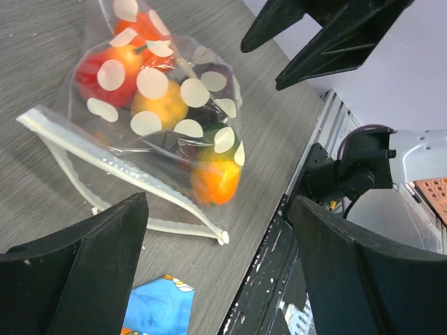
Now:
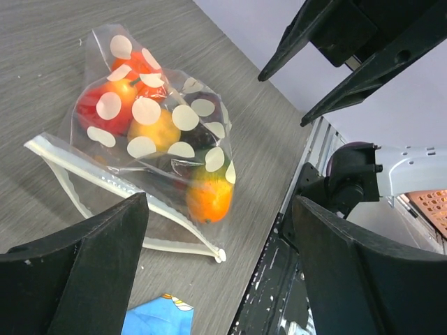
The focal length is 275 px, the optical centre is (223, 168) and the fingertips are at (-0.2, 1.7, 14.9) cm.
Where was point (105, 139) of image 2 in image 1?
[107, 113]
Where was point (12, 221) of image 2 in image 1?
[8, 196]
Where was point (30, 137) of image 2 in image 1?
[24, 108]
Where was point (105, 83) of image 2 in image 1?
[107, 48]
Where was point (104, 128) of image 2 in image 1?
[106, 99]
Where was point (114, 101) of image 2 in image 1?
[117, 70]
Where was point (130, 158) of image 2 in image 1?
[133, 136]
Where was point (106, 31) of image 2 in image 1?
out of view
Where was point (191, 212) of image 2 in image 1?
[196, 195]
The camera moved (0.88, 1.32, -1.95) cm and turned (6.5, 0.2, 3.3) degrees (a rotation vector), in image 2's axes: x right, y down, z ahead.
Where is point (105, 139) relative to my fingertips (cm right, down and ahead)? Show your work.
In image 1: (107, 113)
Lens distortion: small
With the camera's turn undone = (107, 113) rotated by (-6.5, -0.2, -3.3) degrees = (106, 151)
Shift in y = 151 − 139 = 12 px
Pixels from centre = 151 − 168 = -17 px
Depth = (focal length × move down − pixels from centre × move ahead) / shift = (275 × 1.32 − (-17) × (-1.95)) / 12 = (363 − 33.15) / 12 = 329.85 / 12 = 27.5 cm
Right of the camera = (x − centre x) × depth / focal length = (105 − 223) × 27.5 / 275 = -11.8 cm
Down from the camera = (y − centre y) × depth / focal length = (139 − 168) × 27.5 / 275 = -2.9 cm
From the fingertips = (right, down, depth) − fingertips = (-11.8, -2.9, 27.5) − (-0.2, 1.7, 14.9) = (-11.6, -4.6, 12.6) cm
If I closed now, would that point be between the fingertips? no
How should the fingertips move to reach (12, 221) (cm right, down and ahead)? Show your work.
In image 1: (8, 196)
Lens distortion: small
With the camera's turn undone = (8, 196) rotated by (-6.5, -0.2, -3.3) degrees = (5, 241)
Shift in y = 241 − 221 = 20 px
Pixels from centre = 241 − 168 = 73 px
Depth = (focal length × move down − pixels from centre × move ahead) / shift = (275 × 1.32 − 73 × (-1.95)) / 20 = (363 − (-142.35)) / 20 = 505.35 / 20 = 25.3 cm
Right of the camera ≈ -19.7 cm
Down from the camera ≈ 4.9 cm
From the fingertips = (right, down, depth) − fingertips = (-19.7, 4.9, 25.3) − (-0.2, 1.7, 14.9) = (-19.5, 3.2, 10.4) cm
If I closed now, would that point be between the fingertips? no
